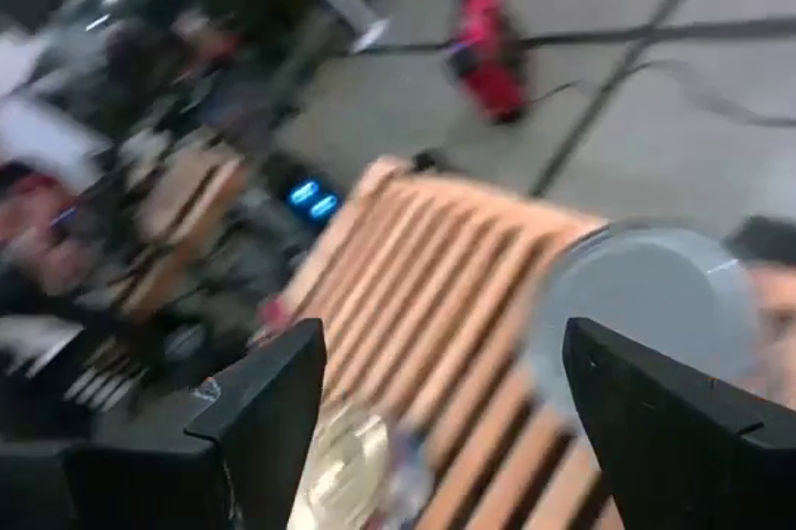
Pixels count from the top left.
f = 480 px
[request] What's the vertical misalignment between the gripper heading and the silver-lidded tuna can, seen in the wrist cam? Use inches. A rough figure will do. Don't use digits.
[reply] Down six inches
[request] Report the distance the silver-lidded tuna can lies ahead of the fingertips along the gripper's heading. Use inches. A rough figure will do. Don't use digits.
[reply] Four inches
[request] Where does the silver-lidded tuna can sit, left or right, with respect to the gripper?
[reply] Left
